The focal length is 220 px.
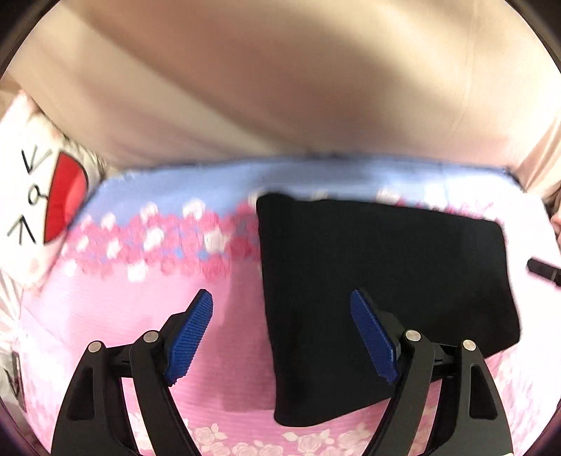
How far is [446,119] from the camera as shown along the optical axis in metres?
0.174

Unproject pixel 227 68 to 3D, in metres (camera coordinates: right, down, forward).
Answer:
(-0.055, -0.170, 0.168)

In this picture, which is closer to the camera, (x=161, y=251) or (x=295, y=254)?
(x=295, y=254)

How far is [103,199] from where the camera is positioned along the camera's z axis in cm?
34.0

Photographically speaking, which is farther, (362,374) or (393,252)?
(393,252)

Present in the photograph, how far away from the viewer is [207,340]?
0.199 meters

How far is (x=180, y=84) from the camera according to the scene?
0.630 ft

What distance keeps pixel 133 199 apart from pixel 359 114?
0.386 meters

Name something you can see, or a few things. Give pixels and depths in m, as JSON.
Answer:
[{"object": "pants", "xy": [382, 281], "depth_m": 0.173}, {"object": "bedsheet", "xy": [224, 357], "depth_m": 0.188}]

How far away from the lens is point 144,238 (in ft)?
0.917

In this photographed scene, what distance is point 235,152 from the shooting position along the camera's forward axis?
0.315 meters

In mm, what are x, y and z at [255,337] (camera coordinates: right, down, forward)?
(-26, 102, 200)

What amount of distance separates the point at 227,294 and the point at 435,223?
0.802ft

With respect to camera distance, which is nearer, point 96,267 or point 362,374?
point 362,374

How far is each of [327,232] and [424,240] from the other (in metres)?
0.104

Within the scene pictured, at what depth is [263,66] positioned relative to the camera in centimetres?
16.0

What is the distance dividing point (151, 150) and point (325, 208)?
0.291 m

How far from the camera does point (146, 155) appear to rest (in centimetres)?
30.4
